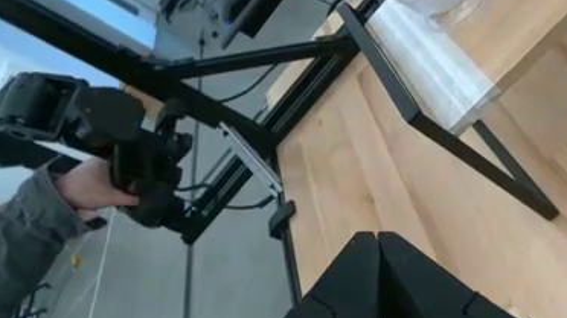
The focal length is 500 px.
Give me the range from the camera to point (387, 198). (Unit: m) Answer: Around 0.567m.
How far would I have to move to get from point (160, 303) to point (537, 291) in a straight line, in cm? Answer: Around 300.0cm.
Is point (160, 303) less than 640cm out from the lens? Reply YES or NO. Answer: YES.
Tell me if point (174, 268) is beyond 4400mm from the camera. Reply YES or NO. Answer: NO.
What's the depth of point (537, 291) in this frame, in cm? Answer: Around 36.9cm.
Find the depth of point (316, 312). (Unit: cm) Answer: Around 6.8cm.
